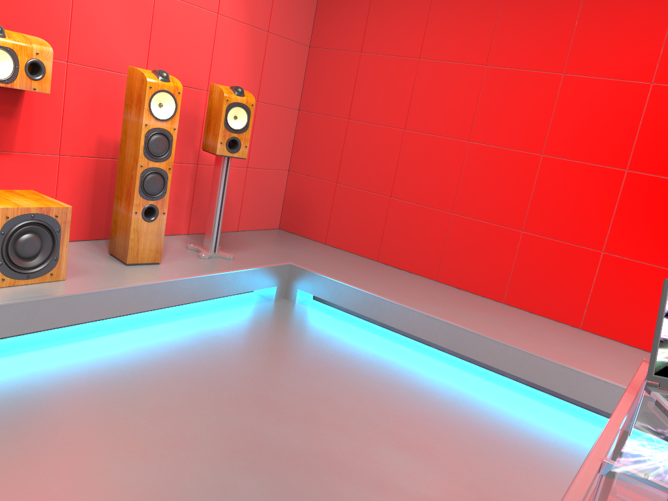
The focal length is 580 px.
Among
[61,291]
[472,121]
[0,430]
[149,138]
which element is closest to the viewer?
[0,430]

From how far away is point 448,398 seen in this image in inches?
112

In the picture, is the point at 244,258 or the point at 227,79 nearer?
the point at 244,258

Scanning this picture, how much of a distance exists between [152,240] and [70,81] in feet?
3.14

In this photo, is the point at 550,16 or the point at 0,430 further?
the point at 550,16

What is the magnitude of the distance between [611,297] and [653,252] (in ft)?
1.16

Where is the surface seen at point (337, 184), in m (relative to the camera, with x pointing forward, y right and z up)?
(4.56, 0.03, 0.52)

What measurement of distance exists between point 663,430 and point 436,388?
5.66 feet

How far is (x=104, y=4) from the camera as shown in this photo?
3.16m

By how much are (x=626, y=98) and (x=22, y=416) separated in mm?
3429

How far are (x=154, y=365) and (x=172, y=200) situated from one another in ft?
5.21

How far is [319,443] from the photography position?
87.9 inches

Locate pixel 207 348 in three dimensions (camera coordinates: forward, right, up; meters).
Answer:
(2.90, -0.64, -0.49)

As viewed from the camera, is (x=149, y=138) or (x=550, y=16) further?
(x=550, y=16)

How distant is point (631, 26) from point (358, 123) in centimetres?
190

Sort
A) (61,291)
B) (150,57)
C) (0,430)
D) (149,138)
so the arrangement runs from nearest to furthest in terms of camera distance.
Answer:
(0,430)
(61,291)
(149,138)
(150,57)

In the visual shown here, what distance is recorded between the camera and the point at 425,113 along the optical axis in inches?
161

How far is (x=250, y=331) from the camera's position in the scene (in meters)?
3.23

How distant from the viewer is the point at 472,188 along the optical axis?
3.93 m

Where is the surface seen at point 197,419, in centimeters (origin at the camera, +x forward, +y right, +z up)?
(224, -53, -65)

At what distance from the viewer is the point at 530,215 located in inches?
147

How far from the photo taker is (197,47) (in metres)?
3.75

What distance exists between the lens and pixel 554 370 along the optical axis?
9.60 feet
